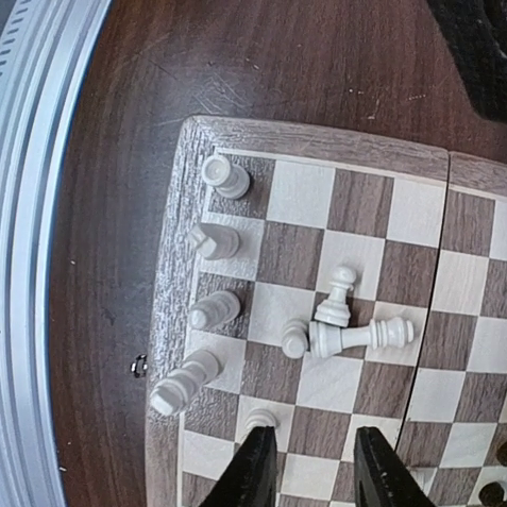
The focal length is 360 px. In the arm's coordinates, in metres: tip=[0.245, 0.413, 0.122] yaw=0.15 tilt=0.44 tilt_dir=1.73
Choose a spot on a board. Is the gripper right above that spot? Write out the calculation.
Board: pixel (444, 233)
Going straight down, the gripper lands at: (315, 365)
Gap right in the image ~ 0.065 m
Gap up in the image ~ 0.065 m
Image right, in the arm's axes = (cos(yaw), sin(yaw)) = (cos(0.15), sin(0.15)) = (0.989, 0.149)
Image up, in the arm's axes = (-sin(yaw), cos(yaw)) = (-0.149, 0.989)
Move = gap right * image right + gap up * image up = 0.065 * (0.989, 0.149) + 0.065 * (-0.149, 0.989) = (0.055, 0.074) m
New position = tip + move = (0.245, 0.413) + (0.055, 0.074) = (0.300, 0.487) m
Length of the move = sqrt(0.055**2 + 0.074**2) = 0.092 m
Lined up (within 0.02 m)? 0.092 >= 0.02, so no
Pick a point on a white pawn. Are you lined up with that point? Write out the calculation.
White pawn: pixel (224, 175)
Going straight down, the gripper lands at: (315, 365)
Gap right in the image ~ -0.036 m
Gap up in the image ~ 0.088 m
Image right, in the arm's axes = (cos(yaw), sin(yaw)) = (cos(0.15), sin(0.15)) = (0.989, 0.149)
Image up, in the arm's axes = (-sin(yaw), cos(yaw)) = (-0.149, 0.989)
Move = gap right * image right + gap up * image up = -0.036 * (0.989, 0.149) + 0.088 * (-0.149, 0.989) = (-0.049, 0.082) m
New position = tip + move = (0.245, 0.413) + (-0.049, 0.082) = (0.196, 0.495) m
Length of the move = sqrt((-0.049)**2 + 0.082**2) = 0.096 m
Lined up (within 0.02 m)? 0.096 >= 0.02, so no
